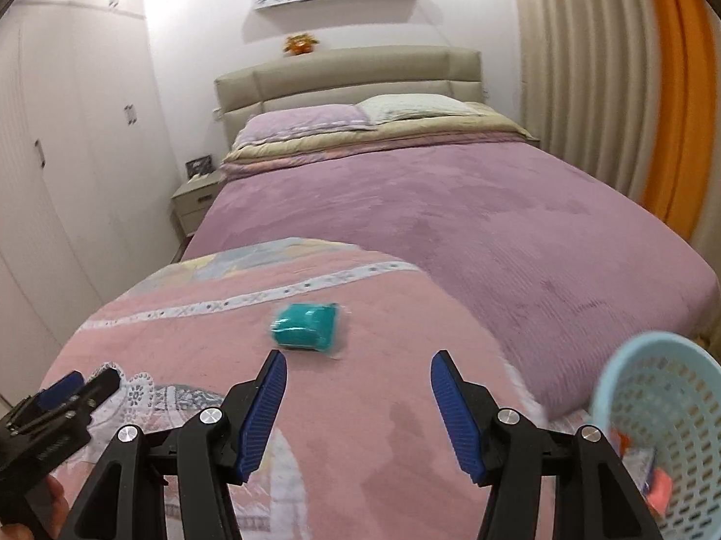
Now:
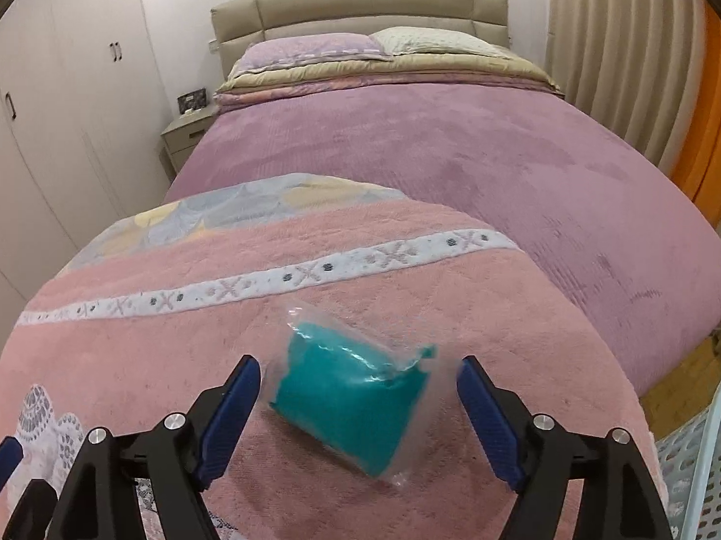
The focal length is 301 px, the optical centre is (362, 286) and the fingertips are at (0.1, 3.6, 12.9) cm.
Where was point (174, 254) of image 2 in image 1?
[218, 283]
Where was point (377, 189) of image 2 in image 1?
[339, 245]
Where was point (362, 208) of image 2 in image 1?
[328, 255]
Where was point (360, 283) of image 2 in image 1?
[324, 291]
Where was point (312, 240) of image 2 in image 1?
[300, 273]
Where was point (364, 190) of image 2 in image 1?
[331, 246]
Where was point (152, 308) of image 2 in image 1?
[209, 310]
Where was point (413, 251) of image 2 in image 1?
[351, 275]
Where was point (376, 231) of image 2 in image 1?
[333, 266]
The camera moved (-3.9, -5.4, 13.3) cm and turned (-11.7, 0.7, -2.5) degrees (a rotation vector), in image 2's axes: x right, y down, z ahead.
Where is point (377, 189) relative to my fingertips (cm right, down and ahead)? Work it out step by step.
Same point in image 1: (339, 245)
Lens distortion: small
Without the rotation = (339, 245) rotated by (11.7, -0.7, 2.5) degrees = (337, 178)
Parallax in x = 337 − 377 = -40 px
Pixels from centre = 337 − 362 = -25 px
Depth = (focal length × move right − pixels from centre × move ahead) / parallax = (301 × (-3.9) − (-25) × 13.3) / (-40) = (-1173.9 − (-332.5)) / (-40) = -841.4 / (-40) = 21.0 cm
Right of the camera ≈ 1.1 cm
Down from the camera ≈ -7.0 cm
Offset = (right, down, depth) − fingertips = (1.1, -7.0, 21.0) − (0.1, 3.6, 12.9) = (1.0, -10.6, 8.1) cm
Is that point where the fingertips would close? no
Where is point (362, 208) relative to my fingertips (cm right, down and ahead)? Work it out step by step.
Same point in image 1: (328, 255)
Lens distortion: small
Without the rotation = (328, 255) rotated by (11.7, -0.7, 2.5) degrees = (326, 189)
Parallax in x = 326 − 362 = -36 px
Pixels from centre = 326 − 362 = -36 px
Depth = (focal length × move right − pixels from centre × move ahead) / parallax = (301 × (-3.9) − (-36) × 13.3) / (-36) = (-1173.9 − (-478.8)) / (-36) = -695.1 / (-36) = 19.3 cm
Right of the camera = (x − centre x) × depth / focal length = (362 − 362) × 19.3 / 301 = 0.0 cm
Down from the camera = (y − centre y) × depth / focal length = (208 − 286) × 19.3 / 301 = -5.0 cm
Offset = (right, down, depth) − fingertips = (0.0, -5.0, 19.3) − (0.1, 3.6, 12.9) = (-0.1, -8.6, 6.4) cm
Is that point where the fingertips would close? no
